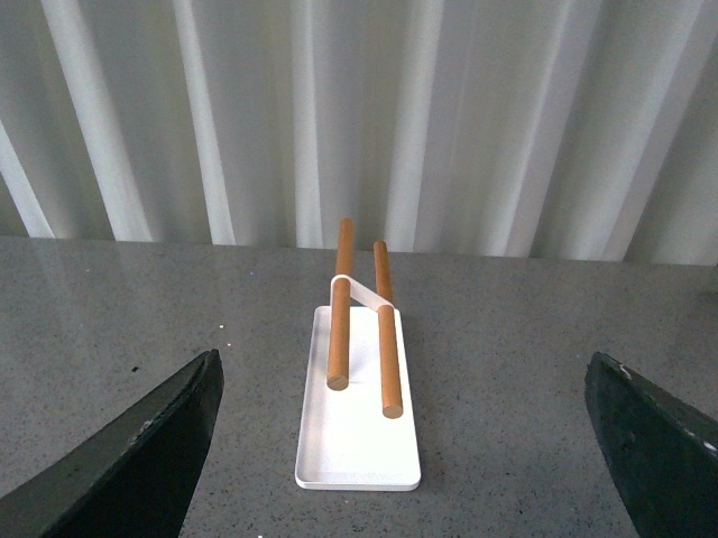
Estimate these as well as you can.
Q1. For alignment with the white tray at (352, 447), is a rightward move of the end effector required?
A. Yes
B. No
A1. B. No

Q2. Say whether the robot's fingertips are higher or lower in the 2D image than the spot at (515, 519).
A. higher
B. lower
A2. A. higher

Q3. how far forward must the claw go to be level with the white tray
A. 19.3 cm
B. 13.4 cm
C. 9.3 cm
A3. A. 19.3 cm

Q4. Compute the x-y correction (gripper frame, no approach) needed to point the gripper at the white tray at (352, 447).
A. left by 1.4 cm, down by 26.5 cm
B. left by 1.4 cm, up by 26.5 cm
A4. A. left by 1.4 cm, down by 26.5 cm

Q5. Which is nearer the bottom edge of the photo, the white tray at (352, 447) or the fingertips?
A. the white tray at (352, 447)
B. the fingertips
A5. A. the white tray at (352, 447)

